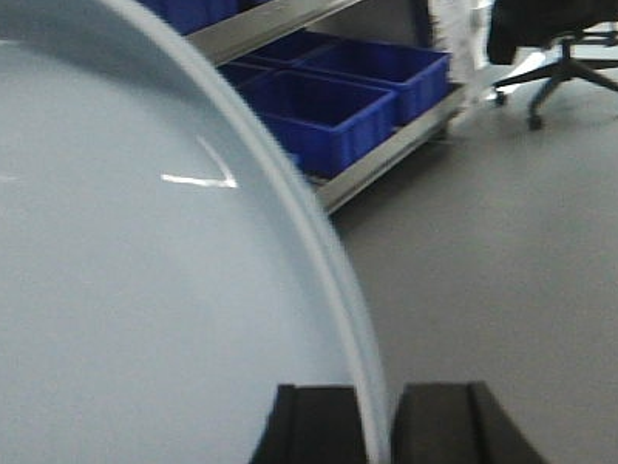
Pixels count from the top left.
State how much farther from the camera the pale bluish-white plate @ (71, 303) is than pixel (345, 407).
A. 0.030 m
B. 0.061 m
B. 0.061 m
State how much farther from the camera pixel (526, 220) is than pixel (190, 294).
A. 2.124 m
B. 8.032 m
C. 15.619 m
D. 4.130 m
A. 2.124 m
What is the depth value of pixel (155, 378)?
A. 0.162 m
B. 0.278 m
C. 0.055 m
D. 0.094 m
A. 0.162 m
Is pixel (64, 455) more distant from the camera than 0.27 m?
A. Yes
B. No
B. No
